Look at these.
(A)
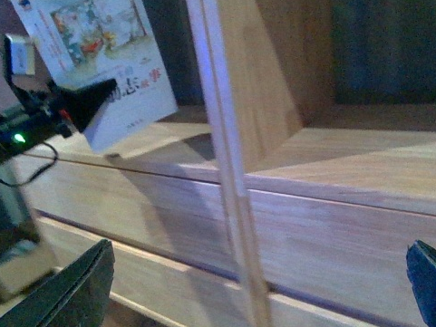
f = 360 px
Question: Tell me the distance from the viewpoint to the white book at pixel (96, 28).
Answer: 43.9 centimeters.

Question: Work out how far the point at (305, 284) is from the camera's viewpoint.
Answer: 43.5 centimeters.

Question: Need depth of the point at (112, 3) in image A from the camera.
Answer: 43.9 centimeters.

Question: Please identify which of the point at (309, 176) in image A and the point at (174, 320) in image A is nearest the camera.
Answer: The point at (309, 176) in image A.

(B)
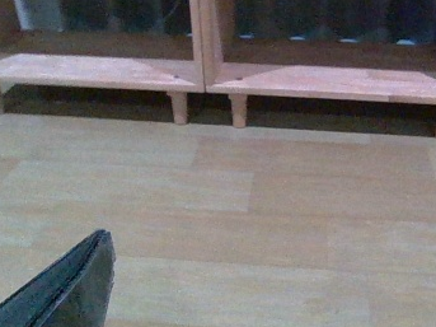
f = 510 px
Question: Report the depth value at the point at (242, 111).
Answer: 115.6 centimeters.

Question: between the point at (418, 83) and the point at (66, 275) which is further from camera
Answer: The point at (418, 83).

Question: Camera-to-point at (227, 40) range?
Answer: 124.4 centimeters.

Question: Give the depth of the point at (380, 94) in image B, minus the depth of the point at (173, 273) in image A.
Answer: 47.7 centimeters.

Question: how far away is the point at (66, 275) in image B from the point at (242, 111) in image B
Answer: 107.9 centimeters.

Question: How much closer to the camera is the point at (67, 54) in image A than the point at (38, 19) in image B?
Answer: 101.0 centimeters.

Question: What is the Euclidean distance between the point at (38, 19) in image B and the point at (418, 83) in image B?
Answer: 103.1 centimeters.

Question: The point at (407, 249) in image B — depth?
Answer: 82.5 centimeters.

